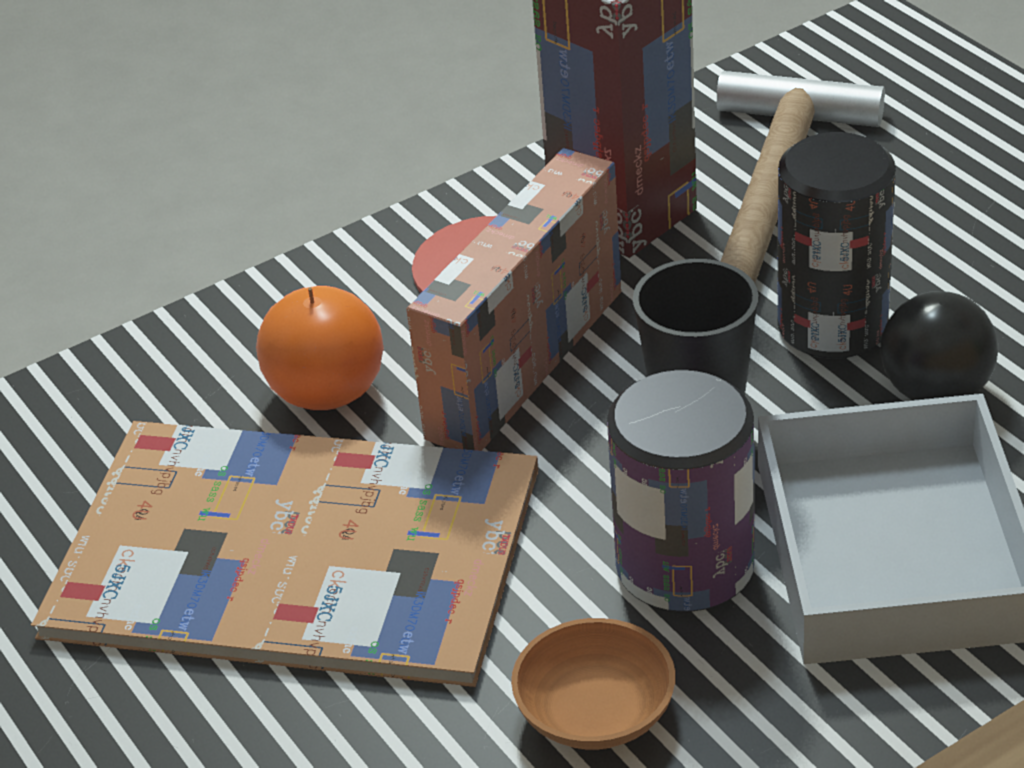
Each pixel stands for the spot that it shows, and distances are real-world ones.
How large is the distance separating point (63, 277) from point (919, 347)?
5.793 feet

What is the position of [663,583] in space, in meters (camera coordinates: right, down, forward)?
(0.078, 0.103, 1.137)

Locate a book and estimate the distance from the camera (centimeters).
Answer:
[294,552], 119.3 centimeters

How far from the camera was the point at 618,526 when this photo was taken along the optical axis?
1.139m

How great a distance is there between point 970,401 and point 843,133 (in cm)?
17.4

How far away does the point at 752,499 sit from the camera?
1.131 meters

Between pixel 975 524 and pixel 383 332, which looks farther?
pixel 383 332

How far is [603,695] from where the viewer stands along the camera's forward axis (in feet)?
3.636

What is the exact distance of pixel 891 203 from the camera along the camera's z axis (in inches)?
48.97

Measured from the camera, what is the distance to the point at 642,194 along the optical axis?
1369 mm

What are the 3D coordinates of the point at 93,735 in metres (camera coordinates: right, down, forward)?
(-0.213, 0.179, 1.118)

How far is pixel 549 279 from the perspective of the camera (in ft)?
4.169

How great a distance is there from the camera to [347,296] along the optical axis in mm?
1278

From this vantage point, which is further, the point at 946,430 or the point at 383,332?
the point at 383,332

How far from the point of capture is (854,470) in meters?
1.222

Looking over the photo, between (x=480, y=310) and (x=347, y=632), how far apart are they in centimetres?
19.4

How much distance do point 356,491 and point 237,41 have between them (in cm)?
207.5

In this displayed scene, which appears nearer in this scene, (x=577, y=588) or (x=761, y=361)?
(x=577, y=588)

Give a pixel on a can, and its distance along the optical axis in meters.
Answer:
(682,490), 1.092 meters
